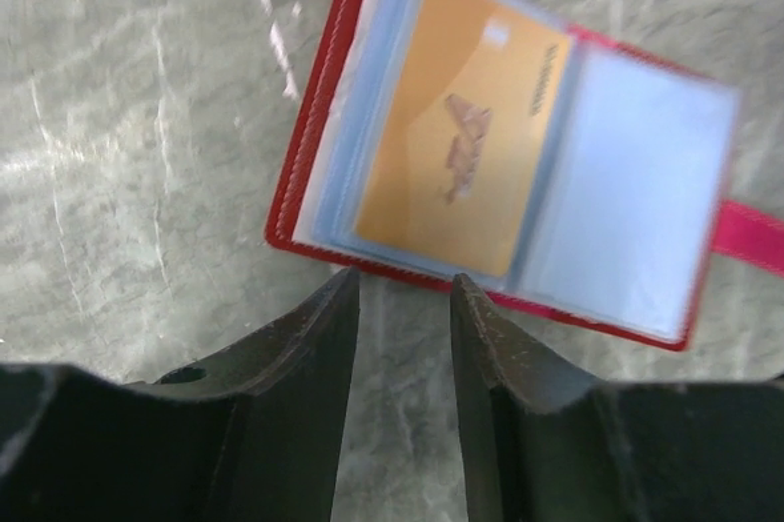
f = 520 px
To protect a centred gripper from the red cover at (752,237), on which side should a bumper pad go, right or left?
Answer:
Right
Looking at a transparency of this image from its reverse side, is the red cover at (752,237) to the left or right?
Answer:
Left
